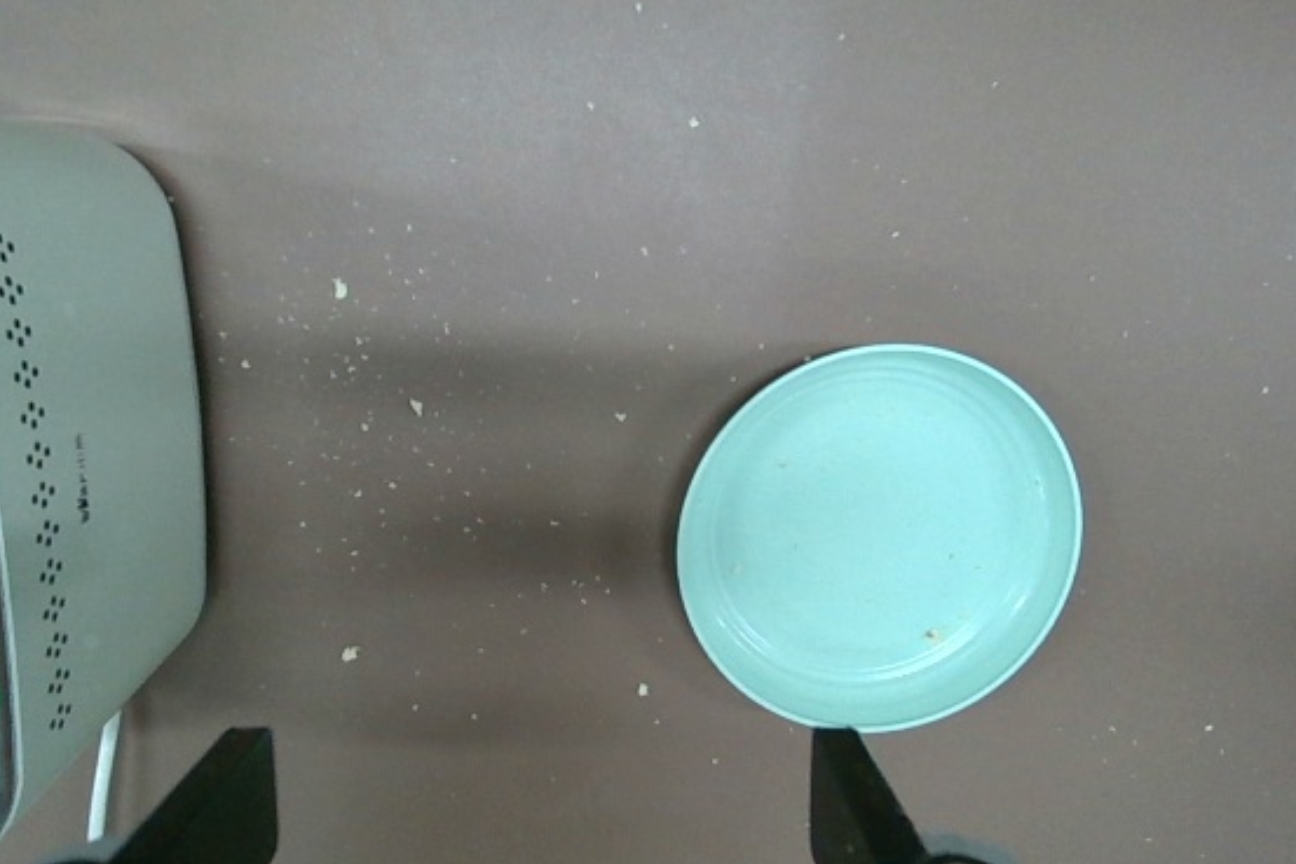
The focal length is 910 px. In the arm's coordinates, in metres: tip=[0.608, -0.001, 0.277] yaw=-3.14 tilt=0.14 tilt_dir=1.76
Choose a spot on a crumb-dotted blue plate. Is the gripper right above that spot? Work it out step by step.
Crumb-dotted blue plate: at (880, 523)
Going straight down, the gripper lands at: (566, 399)
Offset right in the picture ≈ 0.156 m
Offset up in the picture ≈ -0.067 m
Picture right, in the arm's axes = (cos(yaw), sin(yaw)) = (cos(-3.14), sin(-3.14)) = (-1.000, -0.002)
Picture up, in the arm's axes = (-sin(yaw), cos(yaw)) = (0.002, -1.000)
Move = offset right * picture right + offset up * picture up = 0.156 * (-1.000, -0.002) + (-0.067) * (0.002, -1.000) = (-0.156, 0.067) m
New position = tip + move = (0.608, -0.001) + (-0.156, 0.067) = (0.452, 0.066) m
Distance to move = sqrt((-0.156)^2 + 0.067^2) = 0.170 m
Lined up (within 0.02 m)? 0.170 >= 0.02, so no
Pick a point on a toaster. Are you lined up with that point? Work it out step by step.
Toaster: at (24, 469)
Going straight down, the gripper lands at: (566, 399)
Offset right in the picture ≈ -0.166 m
Offset up in the picture ≈ 0.017 m (as if seen from straight overhead; perspective puts the point's pixel below the landing spot)
Picture right, in the arm's axes = (cos(yaw), sin(yaw)) = (cos(-3.14), sin(-3.14)) = (-1.000, -0.002)
Picture up, in the arm's axes = (-sin(yaw), cos(yaw)) = (0.002, -1.000)
Move = offset right * picture right + offset up * picture up = -0.166 * (-1.000, -0.002) + 0.017 * (0.002, -1.000) = (0.166, -0.017) m
New position = tip + move = (0.608, -0.001) + (0.166, -0.017) = (0.774, -0.018) m
Distance to move = sqrt(0.166^2 + (-0.017)^2) = 0.167 m
Lined up (within 0.02 m)? 0.167 >= 0.02, so no
